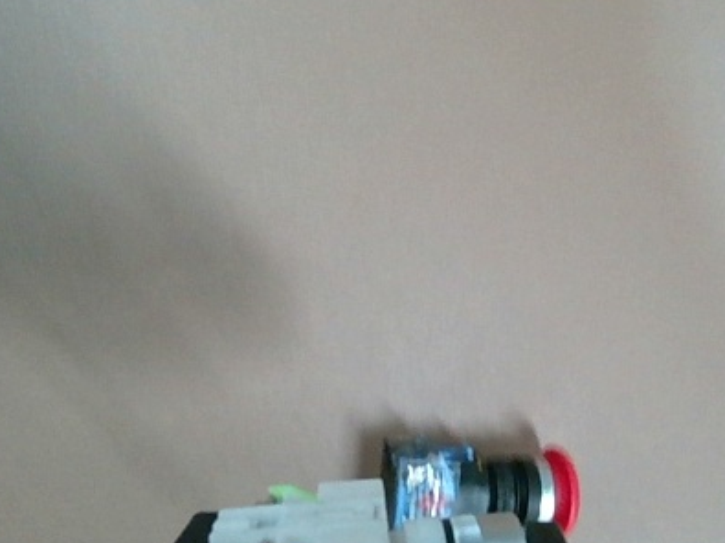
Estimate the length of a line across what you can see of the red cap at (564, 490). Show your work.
Real size: about 3.3 cm
Opposite edges: (558, 447), (570, 530)
Apparent size = sqrt((570 - 558)^2 + (530 - 447)^2) = 84 px
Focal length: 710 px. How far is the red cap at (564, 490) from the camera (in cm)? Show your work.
Distance from the camera = focal length * real size / apparent size = 710 * 3.3 / 84 = 27.9 cm
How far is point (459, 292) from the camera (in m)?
0.289
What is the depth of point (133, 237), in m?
0.251
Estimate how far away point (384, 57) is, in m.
0.267
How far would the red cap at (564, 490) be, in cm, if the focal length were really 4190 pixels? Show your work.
Distance from the camera = focal length * real size / apparent size = 4190 * 3.3 / 84 = 164.6 cm
